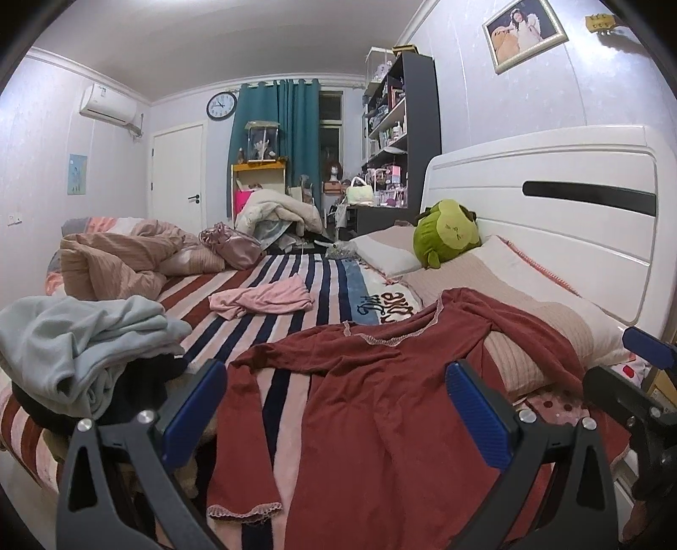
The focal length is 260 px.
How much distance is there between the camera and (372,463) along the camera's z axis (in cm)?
25.1

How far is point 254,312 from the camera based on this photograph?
2.295 feet

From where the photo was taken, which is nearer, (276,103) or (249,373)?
(249,373)

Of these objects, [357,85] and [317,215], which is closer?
[317,215]

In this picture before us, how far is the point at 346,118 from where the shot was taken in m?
2.787

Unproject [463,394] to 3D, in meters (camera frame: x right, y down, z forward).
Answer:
(0.052, 0.045, 0.091)

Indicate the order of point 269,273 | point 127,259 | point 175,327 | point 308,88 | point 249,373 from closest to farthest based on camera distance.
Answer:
1. point 175,327
2. point 249,373
3. point 127,259
4. point 269,273
5. point 308,88

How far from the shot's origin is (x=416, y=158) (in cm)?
150.3

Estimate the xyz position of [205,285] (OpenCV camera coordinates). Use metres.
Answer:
(-0.518, 0.004, 0.926)

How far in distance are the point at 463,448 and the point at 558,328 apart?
0.982ft

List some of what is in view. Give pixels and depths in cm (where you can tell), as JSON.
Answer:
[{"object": "green plush", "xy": [448, 236], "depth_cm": 83.2}, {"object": "bed", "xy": [295, 275]}, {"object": "pink garment", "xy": [262, 298], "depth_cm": 71.7}, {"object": "lace cuff", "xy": [248, 517]}]

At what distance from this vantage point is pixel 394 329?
546mm

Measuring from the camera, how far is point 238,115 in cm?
251.3

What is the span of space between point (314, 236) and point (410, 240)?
112.7 cm

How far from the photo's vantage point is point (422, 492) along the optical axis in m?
0.201

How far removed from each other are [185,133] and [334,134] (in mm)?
2002

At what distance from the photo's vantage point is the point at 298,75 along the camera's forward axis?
2463 millimetres

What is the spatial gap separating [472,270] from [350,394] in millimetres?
578
